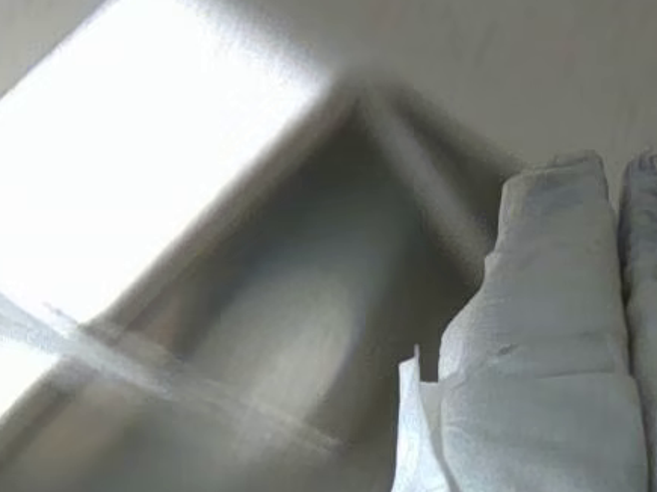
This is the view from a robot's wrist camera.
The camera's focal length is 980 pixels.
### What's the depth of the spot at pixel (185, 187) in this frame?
335 mm

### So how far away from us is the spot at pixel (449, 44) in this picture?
299 mm

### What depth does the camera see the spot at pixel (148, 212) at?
338 mm

